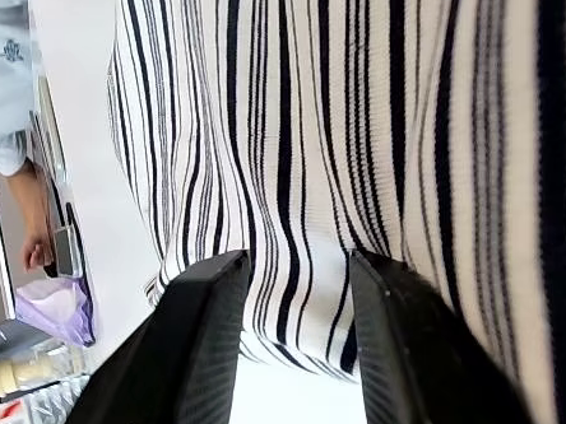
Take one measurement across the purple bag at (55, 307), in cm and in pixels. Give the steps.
Physical size ≈ 9.4 cm
Opposite edges: (55, 279), (55, 336)
Size in pixels = 336 - 279 = 57 px
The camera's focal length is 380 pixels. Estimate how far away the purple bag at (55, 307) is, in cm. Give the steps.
Distance from the camera = focal length · physical size / size in pixels = 380 · 9.4 / 57 = 62.7 cm
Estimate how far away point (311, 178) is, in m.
0.11
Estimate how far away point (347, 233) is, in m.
0.10
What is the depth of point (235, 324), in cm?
8.5
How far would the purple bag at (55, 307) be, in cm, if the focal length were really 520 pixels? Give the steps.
Distance from the camera = focal length · physical size / size in pixels = 520 · 9.4 / 57 = 85.8 cm
